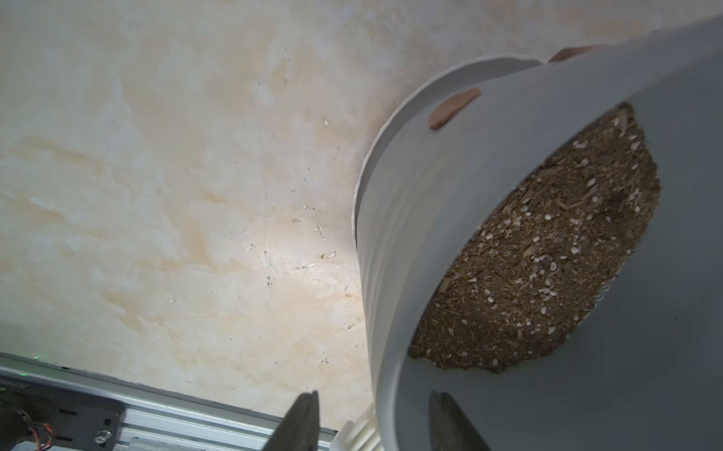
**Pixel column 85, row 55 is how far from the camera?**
18.7 cm

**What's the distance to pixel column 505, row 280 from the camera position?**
16.6 cm

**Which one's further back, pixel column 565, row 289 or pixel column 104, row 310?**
Pixel column 104, row 310

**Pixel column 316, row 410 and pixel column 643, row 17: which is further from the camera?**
Pixel column 643, row 17

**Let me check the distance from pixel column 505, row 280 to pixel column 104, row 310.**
33.7 cm

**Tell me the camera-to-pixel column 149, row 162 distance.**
21.2 cm

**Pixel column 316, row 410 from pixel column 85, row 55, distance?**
24.9 cm

